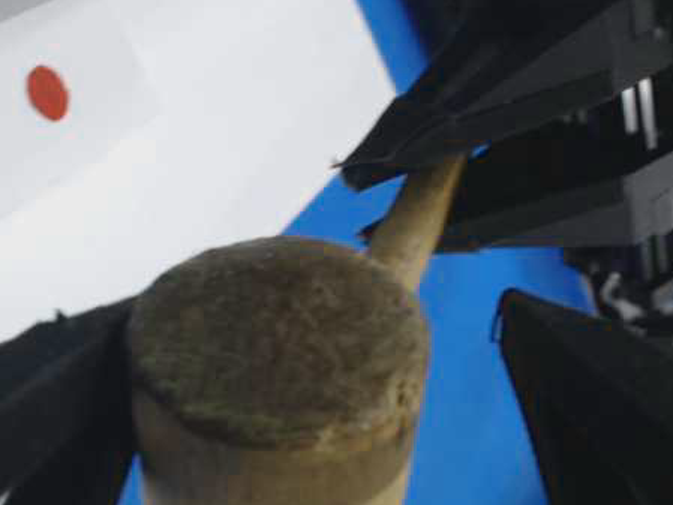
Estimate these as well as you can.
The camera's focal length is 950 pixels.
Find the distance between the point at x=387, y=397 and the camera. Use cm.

11.9 centimeters

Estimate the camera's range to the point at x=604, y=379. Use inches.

4.5 inches

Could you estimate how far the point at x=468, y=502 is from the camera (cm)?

58.4 centimeters

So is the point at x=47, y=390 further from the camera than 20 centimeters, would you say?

no

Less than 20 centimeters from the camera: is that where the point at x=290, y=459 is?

yes

